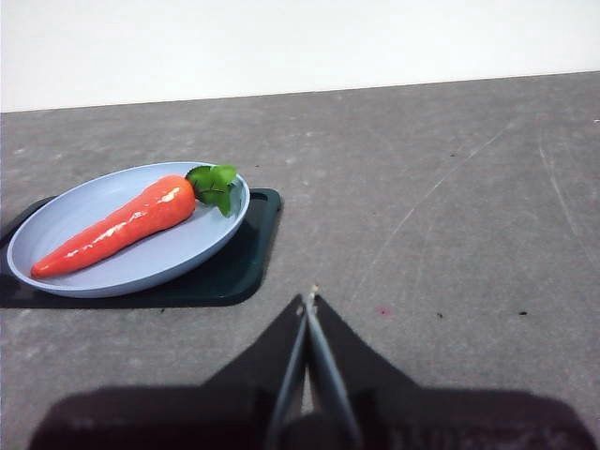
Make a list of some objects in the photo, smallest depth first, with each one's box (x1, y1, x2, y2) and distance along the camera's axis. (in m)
1. dark green tray: [0, 188, 281, 308]; 0.320 m
2. light blue oval plate: [8, 162, 250, 298]; 0.343 m
3. orange toy carrot: [31, 166, 235, 278]; 0.360 m

